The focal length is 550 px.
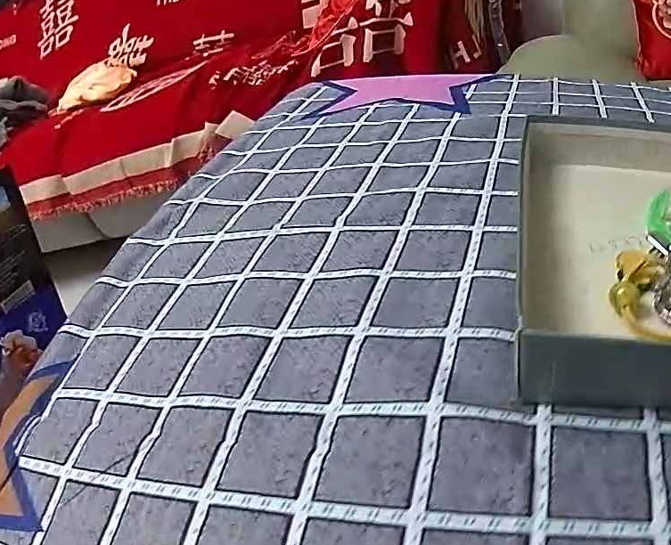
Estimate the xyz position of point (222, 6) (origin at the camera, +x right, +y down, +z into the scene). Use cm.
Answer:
(-38.9, -82.0, 153.1)

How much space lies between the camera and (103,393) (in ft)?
0.818

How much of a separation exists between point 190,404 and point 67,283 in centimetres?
146.5

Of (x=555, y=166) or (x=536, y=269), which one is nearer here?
(x=536, y=269)

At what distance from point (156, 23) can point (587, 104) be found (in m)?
1.587

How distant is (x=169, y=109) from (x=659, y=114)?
3.265 feet

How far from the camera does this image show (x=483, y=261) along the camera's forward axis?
26.4 cm

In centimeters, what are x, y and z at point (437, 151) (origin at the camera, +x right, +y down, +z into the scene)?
(6.7, -8.7, 38.4)

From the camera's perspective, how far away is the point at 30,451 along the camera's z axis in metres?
0.231

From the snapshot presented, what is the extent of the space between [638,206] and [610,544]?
211 millimetres

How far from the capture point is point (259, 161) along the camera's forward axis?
43.2 cm

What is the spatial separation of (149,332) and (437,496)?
0.593 ft

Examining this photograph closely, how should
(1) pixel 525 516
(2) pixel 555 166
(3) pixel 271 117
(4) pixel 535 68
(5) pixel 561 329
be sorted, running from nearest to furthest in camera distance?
1. (1) pixel 525 516
2. (5) pixel 561 329
3. (2) pixel 555 166
4. (3) pixel 271 117
5. (4) pixel 535 68

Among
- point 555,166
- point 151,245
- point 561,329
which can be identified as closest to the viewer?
point 561,329

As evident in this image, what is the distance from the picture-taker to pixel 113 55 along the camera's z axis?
1.673 meters

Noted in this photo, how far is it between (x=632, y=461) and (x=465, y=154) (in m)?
0.264

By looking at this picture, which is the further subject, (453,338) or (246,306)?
(246,306)

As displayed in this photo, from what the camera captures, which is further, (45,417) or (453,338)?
(45,417)

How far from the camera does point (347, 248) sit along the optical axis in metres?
0.300

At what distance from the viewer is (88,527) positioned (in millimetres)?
189

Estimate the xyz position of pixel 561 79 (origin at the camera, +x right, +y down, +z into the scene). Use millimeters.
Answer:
(211, -208, 508)

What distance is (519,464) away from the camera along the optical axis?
0.166 m

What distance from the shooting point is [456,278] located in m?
0.256
